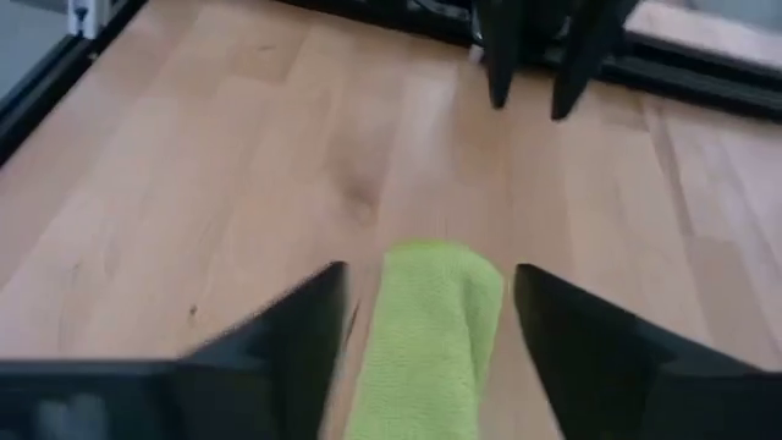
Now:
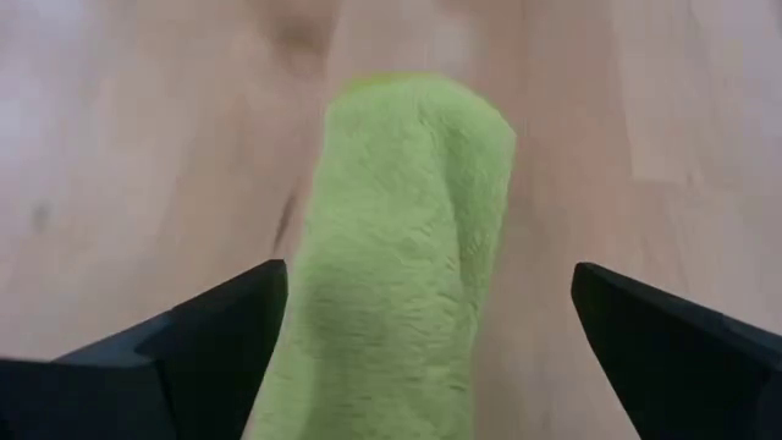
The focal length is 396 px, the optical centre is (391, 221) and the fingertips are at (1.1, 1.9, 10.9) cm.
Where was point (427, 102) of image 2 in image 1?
[457, 263]
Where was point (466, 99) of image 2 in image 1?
[479, 262]
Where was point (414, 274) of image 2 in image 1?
[447, 371]
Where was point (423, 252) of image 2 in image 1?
[452, 359]
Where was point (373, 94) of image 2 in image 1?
[419, 254]
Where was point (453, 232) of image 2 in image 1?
[469, 346]
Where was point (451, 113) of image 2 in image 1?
[467, 270]
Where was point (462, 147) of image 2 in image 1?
[473, 290]
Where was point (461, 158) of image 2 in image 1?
[476, 300]
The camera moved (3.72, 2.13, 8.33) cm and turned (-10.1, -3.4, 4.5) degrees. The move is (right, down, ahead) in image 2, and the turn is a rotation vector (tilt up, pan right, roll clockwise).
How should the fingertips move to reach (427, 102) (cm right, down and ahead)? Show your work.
In image 1: (457, 263)
Lens distortion: small
With the camera's turn undone = (457, 263) rotated by (10.1, 3.4, -4.5) degrees = (482, 187)
Disparity in y = 187 − 102 = 85 px
Pixels from centre = 187 − 221 = -34 px
Depth = (focal length × move down − pixels from centre × move ahead) / disparity = (396 × 2.13 − (-34) × 8.33) / 85 = (843.48 − (-283.22)) / 85 = 1126.7 / 85 = 13.3 cm
Right of the camera = (x − centre x) × depth / focal length = (427 − 391) × 13.3 / 396 = 1.2 cm
Down from the camera = (y − centre y) × depth / focal length = (102 − 221) × 13.3 / 396 = -4.0 cm
From the fingertips = (right, down, depth) − fingertips = (1.2, -4.0, 13.3) − (1.1, 1.9, 10.9) = (0.1, -5.9, 2.4) cm
Between the fingers? no
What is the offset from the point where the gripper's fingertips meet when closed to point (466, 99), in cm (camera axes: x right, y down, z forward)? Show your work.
In image 1: (479, 262)
Lens distortion: small
With the camera's turn undone = (479, 262) rotated by (10.1, 3.4, -4.5) degrees = (504, 184)
Disparity in y = 184 − 99 = 85 px
Pixels from centre = 184 − 221 = -37 px
Depth = (focal length × move down − pixels from centre × move ahead) / disparity = (396 × 2.13 − (-37) × 8.33) / 85 = (843.48 − (-308.21)) / 85 = 1151.69 / 85 = 13.5 cm
Right of the camera = (x − centre x) × depth / focal length = (466 − 391) × 13.5 / 396 = 2.6 cm
Down from the camera = (y − centre y) × depth / focal length = (99 − 221) × 13.5 / 396 = -4.2 cm
From the fingertips = (right, down, depth) − fingertips = (2.6, -4.2, 13.5) − (1.1, 1.9, 10.9) = (1.5, -6.1, 2.6) cm
Between the fingers? no
